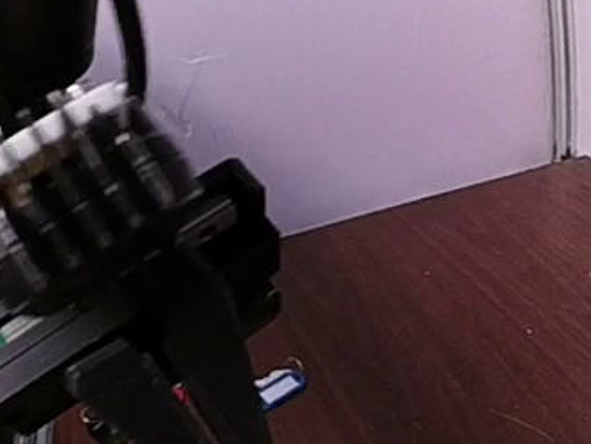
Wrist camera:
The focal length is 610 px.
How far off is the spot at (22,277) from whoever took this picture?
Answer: I'd say 0.093 m.
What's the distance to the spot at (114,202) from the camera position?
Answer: The camera is 0.096 m from the spot at (114,202).
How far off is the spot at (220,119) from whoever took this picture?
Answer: The camera is 0.704 m from the spot at (220,119).
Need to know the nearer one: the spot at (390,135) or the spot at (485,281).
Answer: I'd say the spot at (485,281).
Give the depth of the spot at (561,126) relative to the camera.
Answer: Roughly 0.804 m from the viewpoint.
